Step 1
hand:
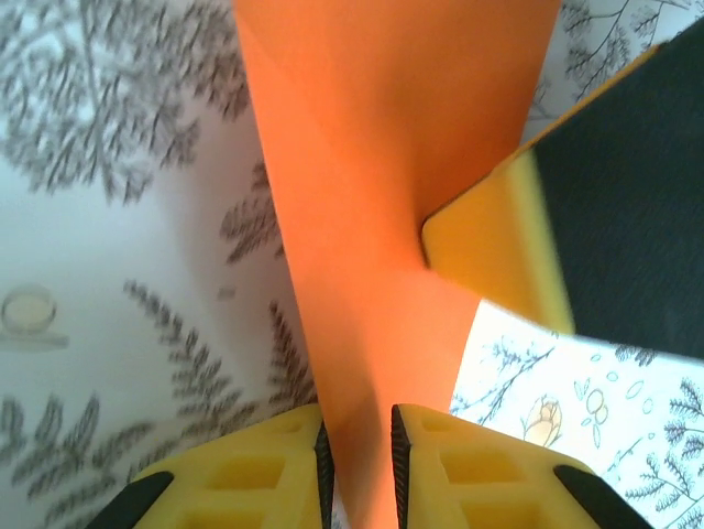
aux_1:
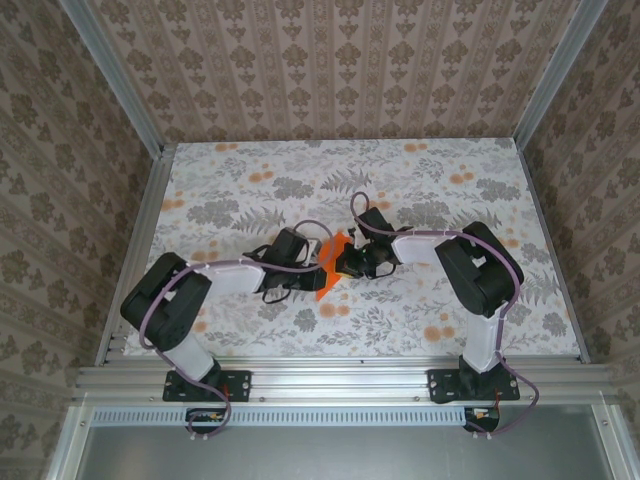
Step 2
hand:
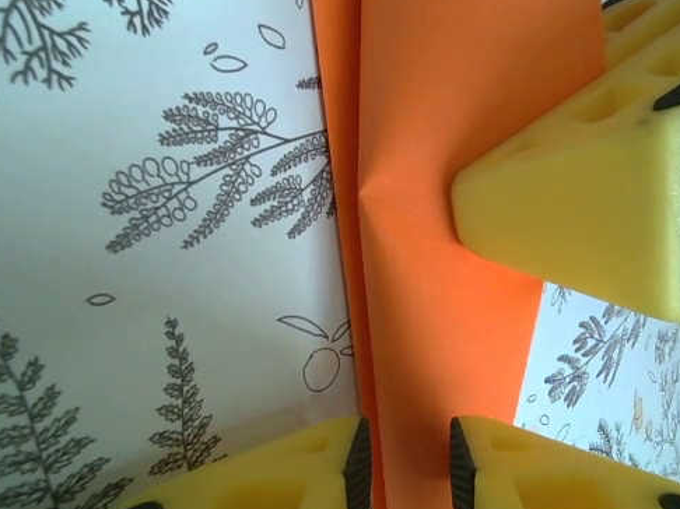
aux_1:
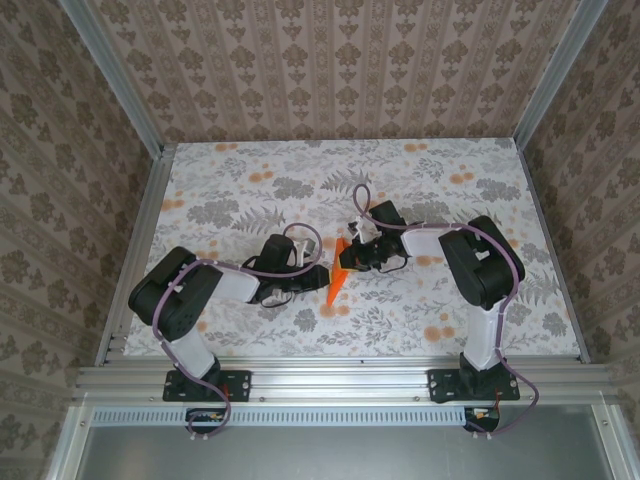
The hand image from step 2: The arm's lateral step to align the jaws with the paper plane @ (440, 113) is 0.5 cm right.
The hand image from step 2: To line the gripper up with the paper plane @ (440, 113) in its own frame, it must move 5.0 cm up.
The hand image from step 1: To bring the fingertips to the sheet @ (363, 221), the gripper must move 0.0 cm left, 3.7 cm up and 2.7 cm forward.
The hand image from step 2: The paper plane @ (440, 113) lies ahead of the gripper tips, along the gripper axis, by 2.7 cm.
